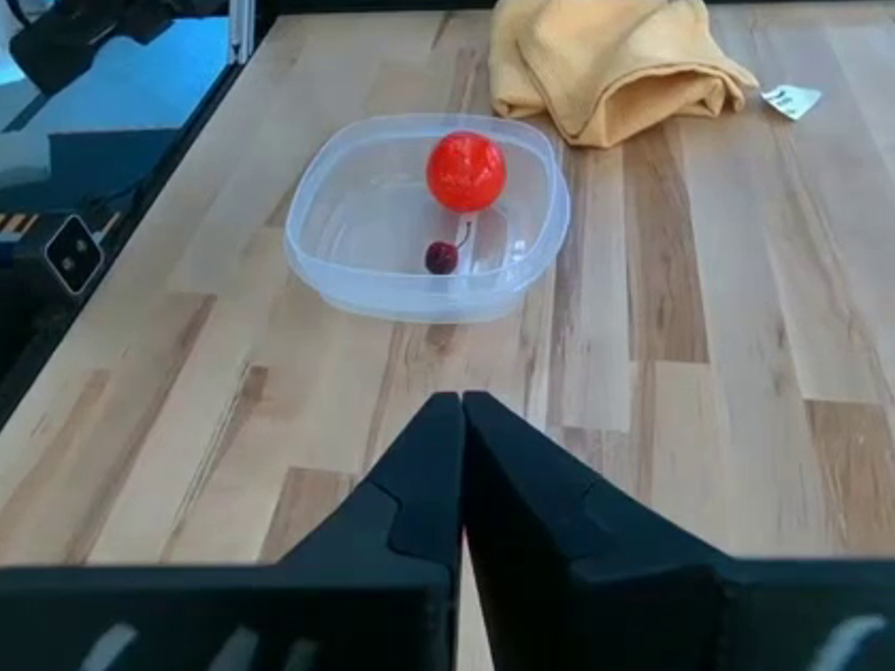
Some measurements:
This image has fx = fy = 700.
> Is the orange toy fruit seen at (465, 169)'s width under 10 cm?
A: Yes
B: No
A
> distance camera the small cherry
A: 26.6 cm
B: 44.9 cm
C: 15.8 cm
B
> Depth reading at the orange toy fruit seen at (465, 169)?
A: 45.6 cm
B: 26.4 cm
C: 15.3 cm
A
